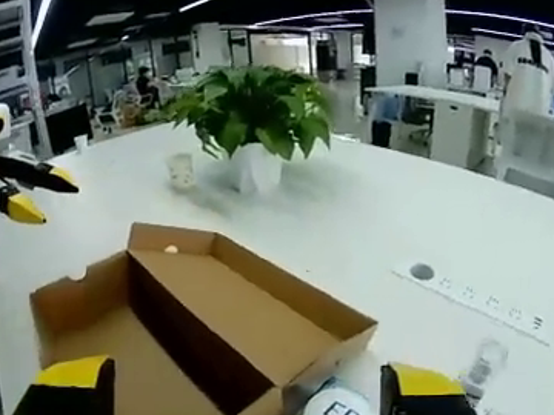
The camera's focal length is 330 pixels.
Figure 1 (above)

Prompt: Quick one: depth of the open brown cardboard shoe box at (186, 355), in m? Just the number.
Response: 0.338

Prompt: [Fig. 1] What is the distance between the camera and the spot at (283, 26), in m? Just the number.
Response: 5.520

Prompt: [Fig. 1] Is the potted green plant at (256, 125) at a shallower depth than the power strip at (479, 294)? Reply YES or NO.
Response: NO

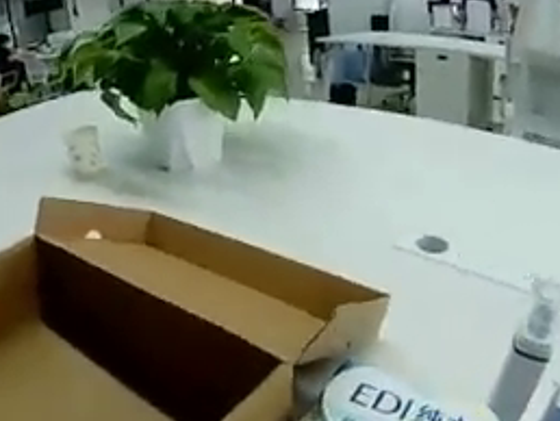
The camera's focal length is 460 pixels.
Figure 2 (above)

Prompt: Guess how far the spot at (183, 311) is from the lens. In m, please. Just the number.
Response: 0.286

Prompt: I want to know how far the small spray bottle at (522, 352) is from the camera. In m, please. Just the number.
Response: 0.253

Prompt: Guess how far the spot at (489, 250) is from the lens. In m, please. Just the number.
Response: 0.519

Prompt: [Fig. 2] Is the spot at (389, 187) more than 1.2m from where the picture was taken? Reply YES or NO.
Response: NO

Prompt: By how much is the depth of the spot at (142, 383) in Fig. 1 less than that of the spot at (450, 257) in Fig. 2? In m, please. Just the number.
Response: 0.209

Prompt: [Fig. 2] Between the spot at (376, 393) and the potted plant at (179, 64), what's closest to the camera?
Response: spot at (376, 393)

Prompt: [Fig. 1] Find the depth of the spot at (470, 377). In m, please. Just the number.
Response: 0.200

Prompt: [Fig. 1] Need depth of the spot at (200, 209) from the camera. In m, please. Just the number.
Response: 0.707

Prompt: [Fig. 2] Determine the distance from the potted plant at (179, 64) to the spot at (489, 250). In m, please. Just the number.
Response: 0.521

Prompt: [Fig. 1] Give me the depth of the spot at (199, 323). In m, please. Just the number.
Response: 0.290

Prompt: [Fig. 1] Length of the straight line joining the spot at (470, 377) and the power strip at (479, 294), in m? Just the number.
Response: 0.262

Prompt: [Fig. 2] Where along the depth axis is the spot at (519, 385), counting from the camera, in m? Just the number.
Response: 0.257

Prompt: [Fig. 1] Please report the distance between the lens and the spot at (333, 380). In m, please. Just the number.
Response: 0.262

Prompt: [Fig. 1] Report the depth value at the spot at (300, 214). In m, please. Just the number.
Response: 0.671

